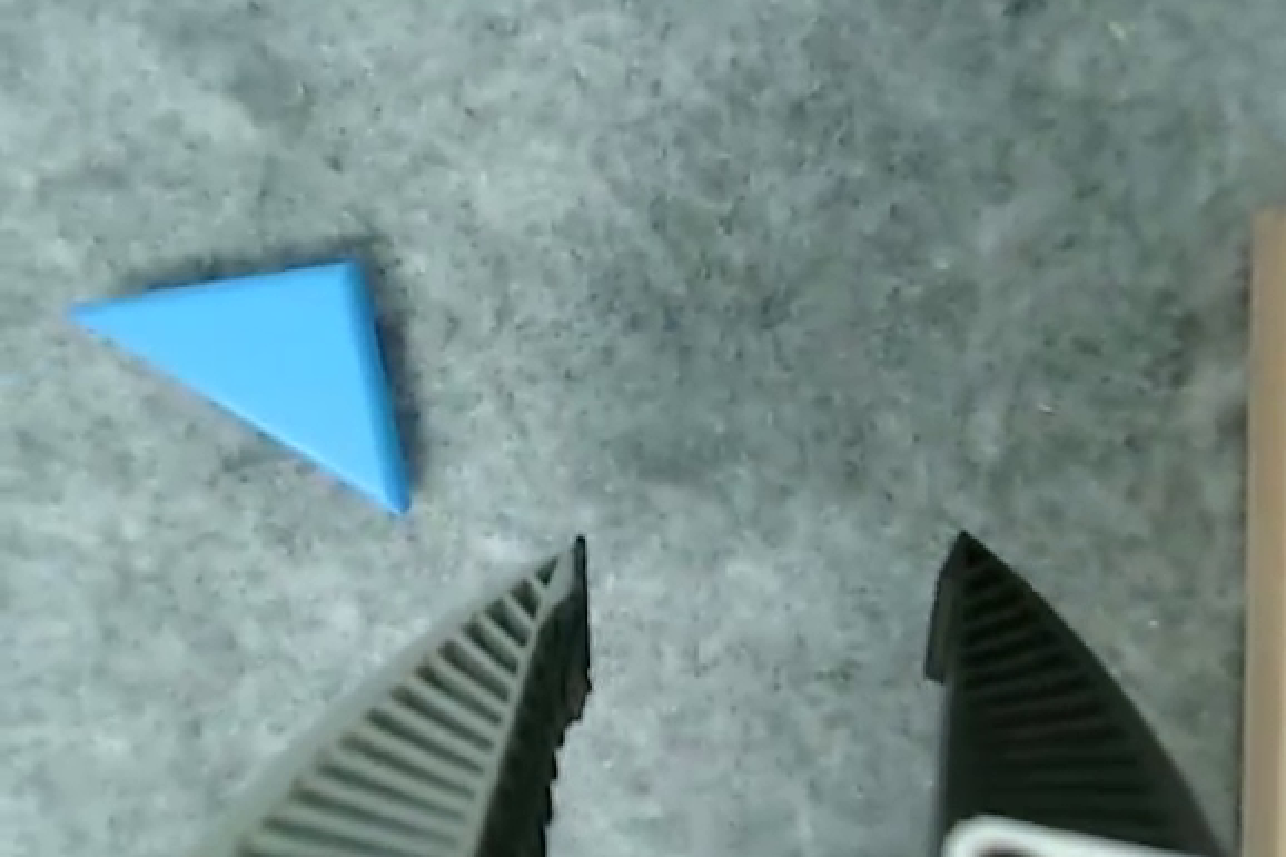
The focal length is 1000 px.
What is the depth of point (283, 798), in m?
0.083
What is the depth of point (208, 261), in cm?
13.0
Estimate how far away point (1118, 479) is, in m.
0.139
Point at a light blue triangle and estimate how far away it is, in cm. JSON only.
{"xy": [279, 357], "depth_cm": 12.6}
